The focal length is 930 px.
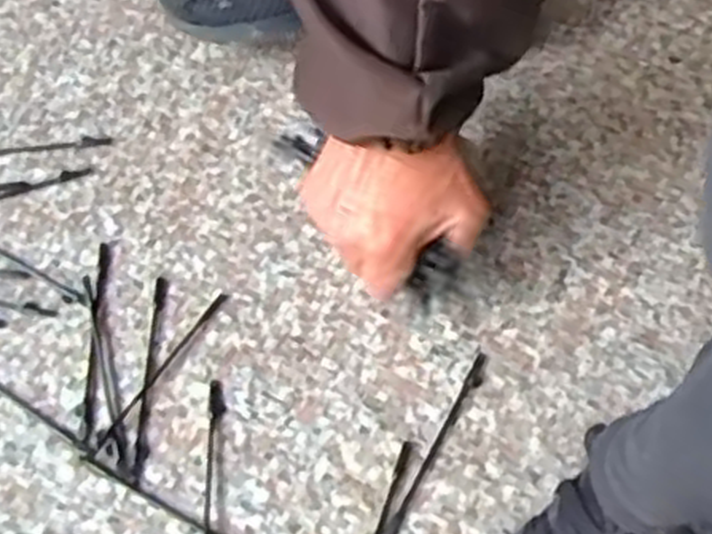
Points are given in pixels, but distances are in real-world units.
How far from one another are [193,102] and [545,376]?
27.3cm

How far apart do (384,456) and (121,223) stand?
205 mm

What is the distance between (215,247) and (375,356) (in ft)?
0.370

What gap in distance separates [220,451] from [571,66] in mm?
333

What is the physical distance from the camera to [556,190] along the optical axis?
57.0 cm

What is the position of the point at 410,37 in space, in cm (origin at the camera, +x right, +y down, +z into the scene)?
(2.4, -10.6, 42.3)

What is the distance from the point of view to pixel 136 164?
1.865ft

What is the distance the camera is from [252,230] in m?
0.551

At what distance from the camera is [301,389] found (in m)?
0.509

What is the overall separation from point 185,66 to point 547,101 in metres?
0.236

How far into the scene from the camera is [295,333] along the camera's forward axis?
0.523 m

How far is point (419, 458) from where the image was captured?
494 millimetres

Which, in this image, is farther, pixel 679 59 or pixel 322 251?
pixel 679 59

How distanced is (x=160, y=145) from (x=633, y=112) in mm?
298

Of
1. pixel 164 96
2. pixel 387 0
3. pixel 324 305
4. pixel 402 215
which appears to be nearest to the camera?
pixel 387 0

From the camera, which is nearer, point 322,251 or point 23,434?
point 23,434

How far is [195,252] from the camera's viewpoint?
0.542 m

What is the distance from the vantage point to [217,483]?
0.483m

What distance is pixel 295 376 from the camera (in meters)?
0.511

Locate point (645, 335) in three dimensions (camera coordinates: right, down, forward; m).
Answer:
(0.155, 0.036, 0.529)

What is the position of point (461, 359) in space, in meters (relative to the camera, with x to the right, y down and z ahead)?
(0.055, 0.049, 0.520)

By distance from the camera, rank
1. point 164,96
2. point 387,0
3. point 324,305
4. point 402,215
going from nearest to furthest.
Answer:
point 387,0 < point 402,215 < point 324,305 < point 164,96
